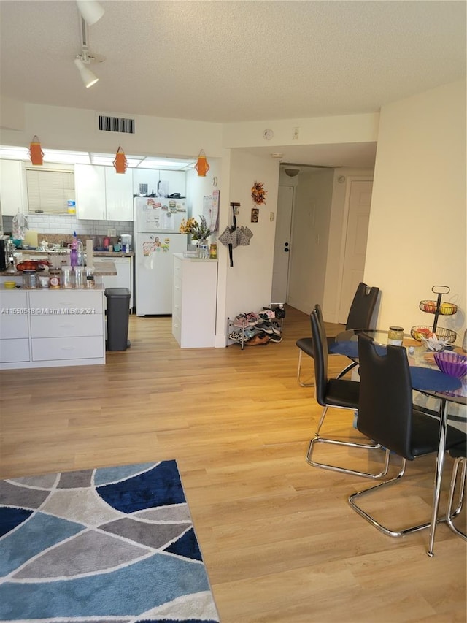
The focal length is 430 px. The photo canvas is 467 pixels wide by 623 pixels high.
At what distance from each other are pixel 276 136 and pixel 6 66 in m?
2.43

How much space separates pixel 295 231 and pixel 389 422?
572cm

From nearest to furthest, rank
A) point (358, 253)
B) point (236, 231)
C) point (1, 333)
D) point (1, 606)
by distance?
point (1, 606) → point (1, 333) → point (236, 231) → point (358, 253)

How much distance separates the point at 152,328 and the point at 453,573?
4534 mm

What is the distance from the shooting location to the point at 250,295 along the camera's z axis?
531 centimetres

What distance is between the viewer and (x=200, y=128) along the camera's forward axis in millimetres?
4637

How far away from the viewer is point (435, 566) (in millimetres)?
1968

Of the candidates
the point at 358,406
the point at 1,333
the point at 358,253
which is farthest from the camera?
the point at 358,253

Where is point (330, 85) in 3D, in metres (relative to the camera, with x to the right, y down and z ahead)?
(0.72, -1.67, 3.19)

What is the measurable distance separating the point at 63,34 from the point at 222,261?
2809mm

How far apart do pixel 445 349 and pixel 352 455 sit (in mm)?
938

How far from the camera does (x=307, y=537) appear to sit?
6.96 feet

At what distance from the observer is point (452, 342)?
2.93 m

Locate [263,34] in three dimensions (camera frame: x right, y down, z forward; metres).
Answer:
(0.17, -1.53, 2.38)

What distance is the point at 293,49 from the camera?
2564mm

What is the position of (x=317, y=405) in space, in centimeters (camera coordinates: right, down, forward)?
(72, 80, 365)

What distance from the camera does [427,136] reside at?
10.6ft

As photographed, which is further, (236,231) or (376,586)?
(236,231)

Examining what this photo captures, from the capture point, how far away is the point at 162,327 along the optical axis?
5891 millimetres

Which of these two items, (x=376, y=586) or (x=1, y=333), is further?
(x=1, y=333)

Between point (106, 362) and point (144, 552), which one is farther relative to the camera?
point (106, 362)

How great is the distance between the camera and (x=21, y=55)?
2.89m

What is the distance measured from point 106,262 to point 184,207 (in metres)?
1.63
